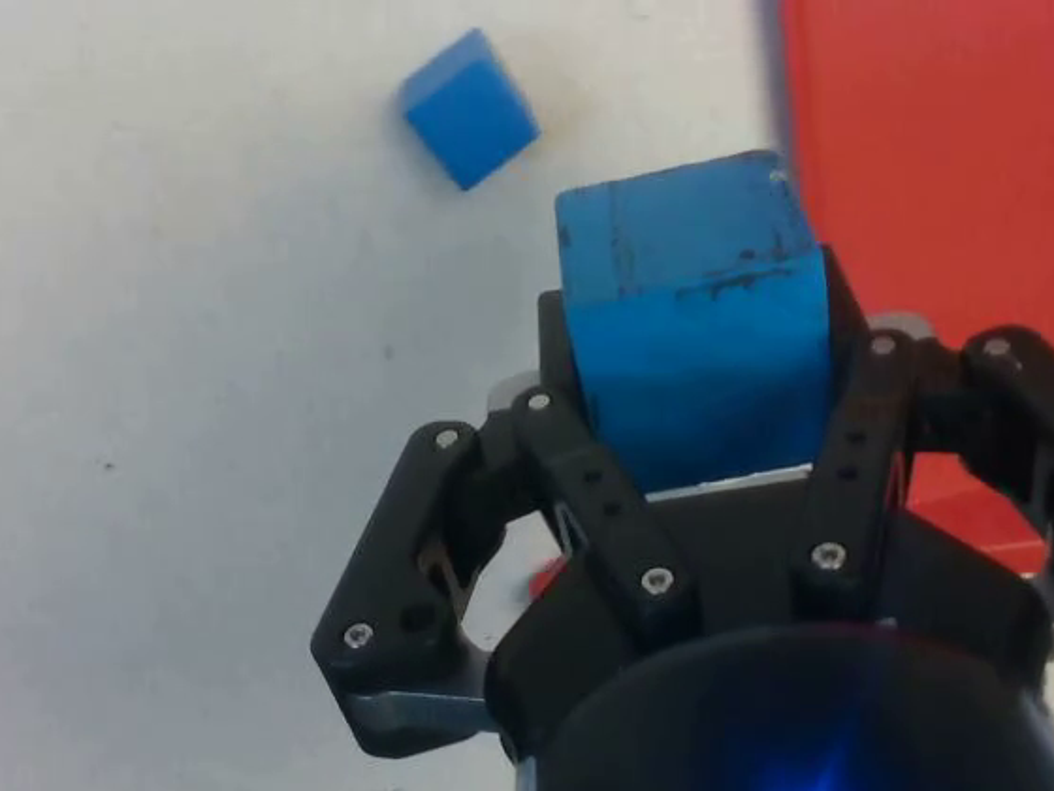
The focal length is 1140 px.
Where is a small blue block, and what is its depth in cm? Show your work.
Position in the image: (460, 102)
Edge pixels: (433, 60), (507, 159)
Apparent size = √((507 − 433)² + (159 − 60)²) = 124 px
Real size ≈ 3.7 cm
Distance = focal length × real size ÷ apparent size = 1140 × 3.7 ÷ 124 = 34.0 cm
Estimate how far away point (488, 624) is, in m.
0.49
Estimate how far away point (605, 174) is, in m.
0.37
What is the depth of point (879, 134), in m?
0.37
